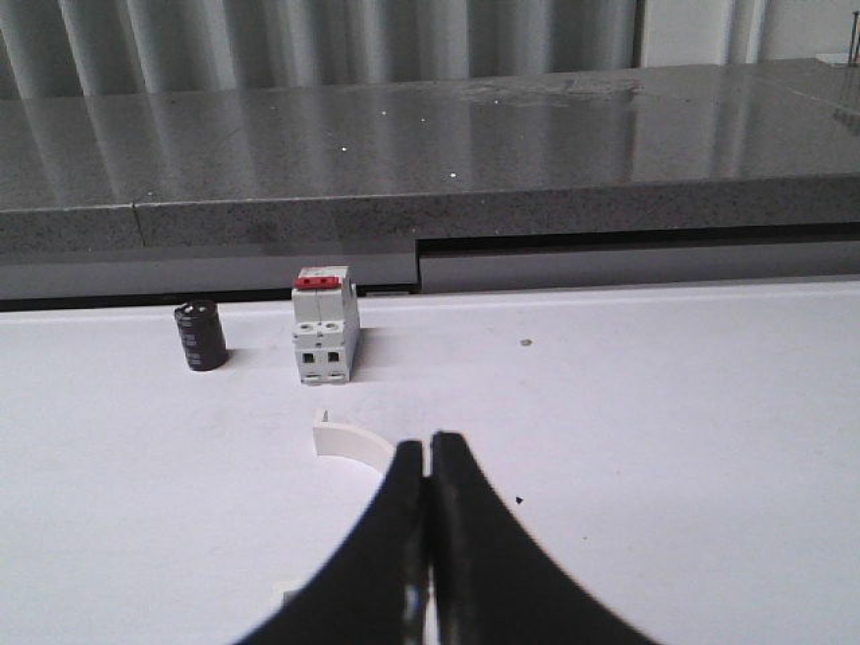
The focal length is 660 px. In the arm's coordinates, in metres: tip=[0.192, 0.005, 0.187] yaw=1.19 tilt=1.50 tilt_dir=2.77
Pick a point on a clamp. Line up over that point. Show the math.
Clamp: pixel (352, 441)
Going straight down, the gripper lands: below the picture
Offset right in the picture ≈ -0.059 m
Offset up in the picture ≈ 0.232 m
Picture right, in the arm's axes = (cos(yaw), sin(yaw)) = (cos(1.19), sin(1.19)) = (0.372, 0.928)
Picture up, in the arm's axes = (-sin(yaw), cos(yaw)) = (-0.928, 0.372)
Move = offset right * picture right + offset up * picture up = -0.059 * (0.372, 0.928) + 0.232 * (-0.928, 0.372) = (-0.237, 0.032) m
New position = tip + move = (0.192, 0.005) + (-0.237, 0.032) = (-0.045, 0.037) m
Length of the move = sqrt((-0.237)^2 + 0.032^2) = 0.239 m
Already lined up (within 0.02 m)? 0.239 >= 0.02, so no
